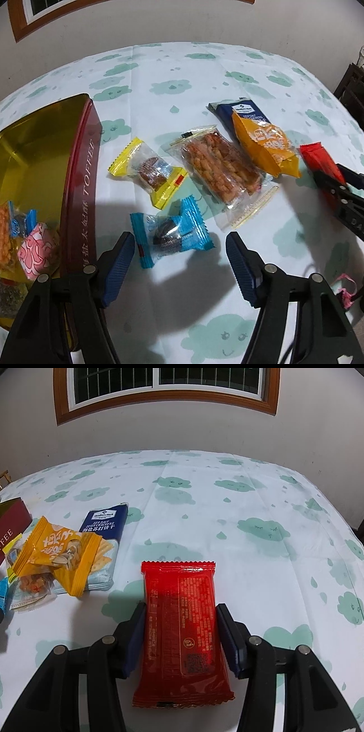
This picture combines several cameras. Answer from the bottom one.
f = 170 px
How far is the spot at 46,551 from me, looking through this camera? I need it in millimeters. Use a full sentence. The picture puts the spot at 46,551 at a depth of 110 millimeters.
depth check: the spot at 111,425 vs the spot at 305,535, which is farther
Use a full sentence. Ranking the spot at 111,425 and the spot at 305,535 by depth, the farther comes out as the spot at 111,425.
Could you check which is nearer to the camera, the spot at 179,510 or the spot at 320,574? Use a full sentence. Comparing the spot at 179,510 and the spot at 320,574, the smaller distance from the camera belongs to the spot at 320,574.
Is the separation between the spot at 253,502 and the camera under 470 millimeters? Yes or no? Yes
Depth reading at the spot at 246,679? I need it in millimeters. Use a full sentence. The estimated depth of the spot at 246,679 from the camera is 87 millimeters.
